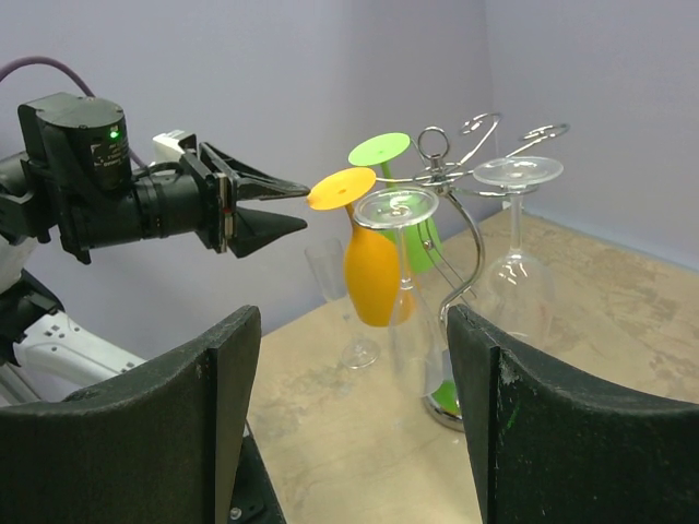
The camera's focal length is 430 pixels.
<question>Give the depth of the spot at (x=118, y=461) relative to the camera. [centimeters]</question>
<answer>6.1</answer>
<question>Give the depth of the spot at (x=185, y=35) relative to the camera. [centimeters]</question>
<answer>63.9</answer>
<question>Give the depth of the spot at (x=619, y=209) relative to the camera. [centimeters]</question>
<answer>78.0</answer>
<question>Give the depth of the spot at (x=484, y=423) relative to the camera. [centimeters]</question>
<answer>10.7</answer>
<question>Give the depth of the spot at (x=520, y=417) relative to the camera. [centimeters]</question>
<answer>8.4</answer>
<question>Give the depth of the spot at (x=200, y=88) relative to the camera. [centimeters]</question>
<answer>67.4</answer>
